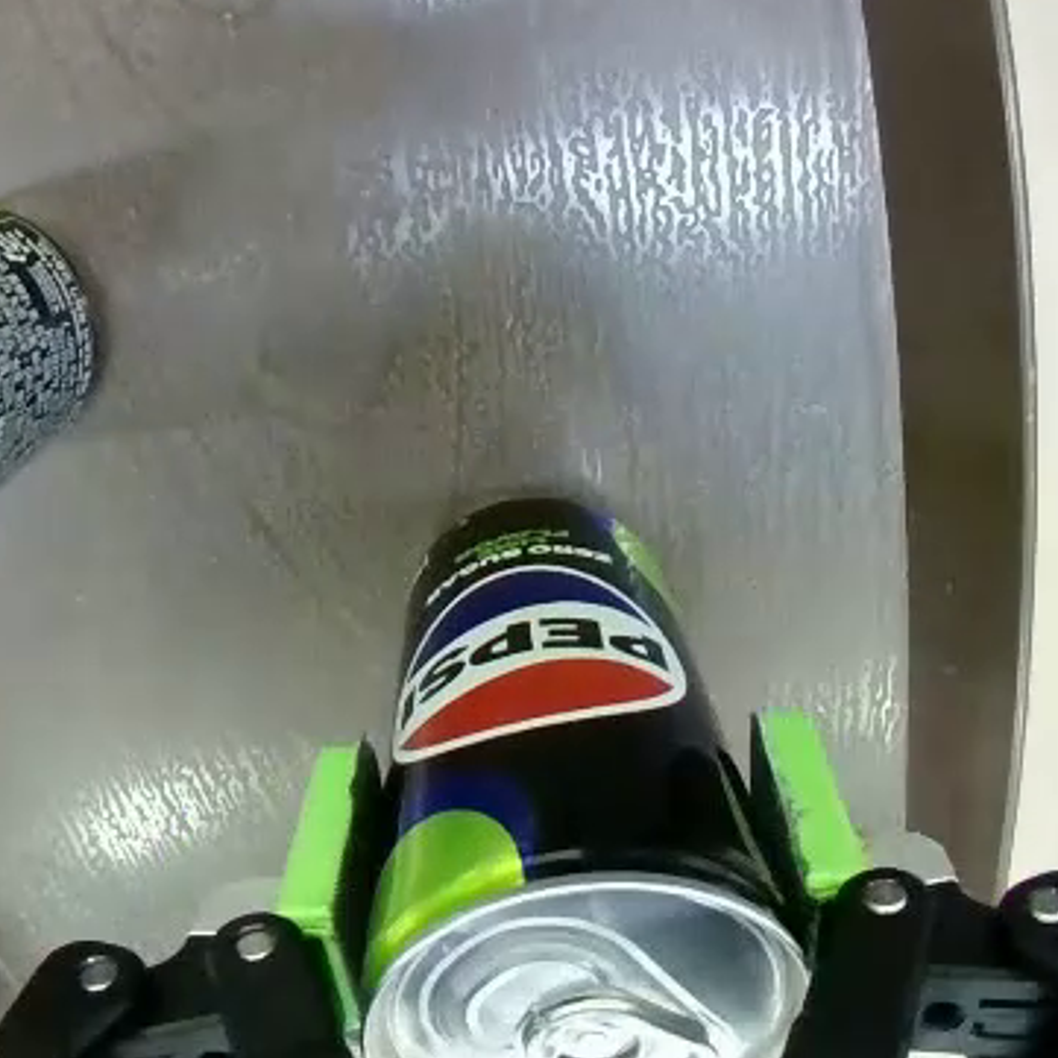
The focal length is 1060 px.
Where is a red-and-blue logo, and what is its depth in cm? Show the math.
Pixel: (543, 646)
Edges: (407, 678), (656, 622)
Size in the image = sqrt((656 - 407)^2 + (678 - 622)^2) = 255 px
Real size: about 3.7 cm
Distance = focal length * real size / size in the image = 1060 * 3.7 / 255 = 15.4 cm
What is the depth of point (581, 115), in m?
0.187
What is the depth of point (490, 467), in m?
0.207
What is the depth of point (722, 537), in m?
0.214
